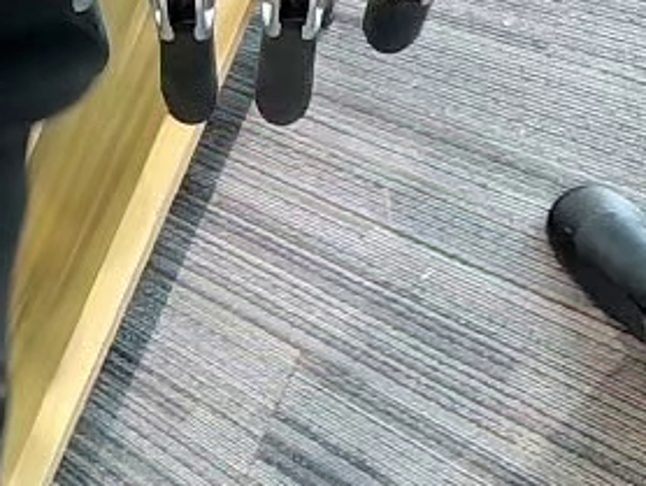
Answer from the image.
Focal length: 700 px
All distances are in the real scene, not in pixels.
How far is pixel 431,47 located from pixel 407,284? 7.7in
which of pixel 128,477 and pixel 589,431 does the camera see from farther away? Pixel 128,477
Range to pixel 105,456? 26.5in
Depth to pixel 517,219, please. 22.3in
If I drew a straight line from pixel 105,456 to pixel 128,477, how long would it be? 1.2in
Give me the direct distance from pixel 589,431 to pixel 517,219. 6.2in
